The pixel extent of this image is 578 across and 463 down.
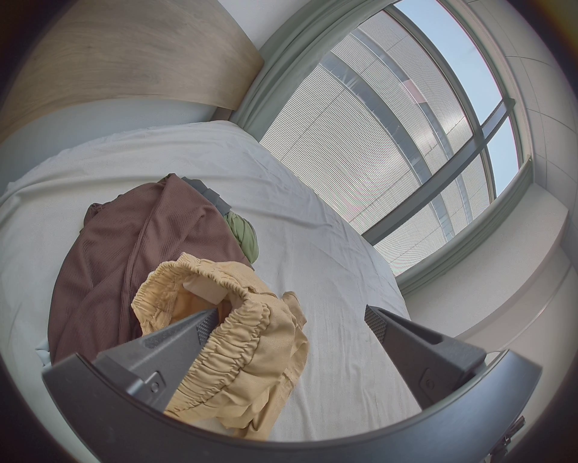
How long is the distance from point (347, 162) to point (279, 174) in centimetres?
64.6

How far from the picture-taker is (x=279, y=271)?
39.5cm

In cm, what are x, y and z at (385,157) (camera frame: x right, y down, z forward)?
(79.4, -60.9, 108.4)

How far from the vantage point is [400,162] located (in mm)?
1086

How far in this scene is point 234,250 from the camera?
0.289m

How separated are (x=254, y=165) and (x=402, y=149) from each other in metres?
1.208

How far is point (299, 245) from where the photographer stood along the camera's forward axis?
1.743ft

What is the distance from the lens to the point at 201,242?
0.246 metres

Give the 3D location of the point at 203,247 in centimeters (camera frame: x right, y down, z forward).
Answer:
(-14.6, 2.8, 24.5)

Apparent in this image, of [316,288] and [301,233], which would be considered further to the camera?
[301,233]

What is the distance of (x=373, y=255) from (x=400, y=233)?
0.487m

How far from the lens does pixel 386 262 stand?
1.429 metres

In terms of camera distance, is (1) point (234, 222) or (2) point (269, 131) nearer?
(1) point (234, 222)

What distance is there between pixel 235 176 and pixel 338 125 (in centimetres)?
94.3

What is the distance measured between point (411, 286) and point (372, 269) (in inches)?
47.30

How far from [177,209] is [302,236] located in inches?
16.99

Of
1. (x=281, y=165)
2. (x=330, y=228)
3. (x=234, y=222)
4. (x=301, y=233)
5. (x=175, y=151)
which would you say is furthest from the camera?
(x=281, y=165)

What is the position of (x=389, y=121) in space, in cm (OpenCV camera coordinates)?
(78.3, -85.2, 92.4)

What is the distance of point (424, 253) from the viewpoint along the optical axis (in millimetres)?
1441

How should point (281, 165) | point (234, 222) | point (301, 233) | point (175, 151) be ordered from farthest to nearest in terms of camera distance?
point (281, 165) > point (301, 233) > point (175, 151) > point (234, 222)

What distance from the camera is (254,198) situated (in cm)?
52.3

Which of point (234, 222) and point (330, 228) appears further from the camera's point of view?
point (330, 228)

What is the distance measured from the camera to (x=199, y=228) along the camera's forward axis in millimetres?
250
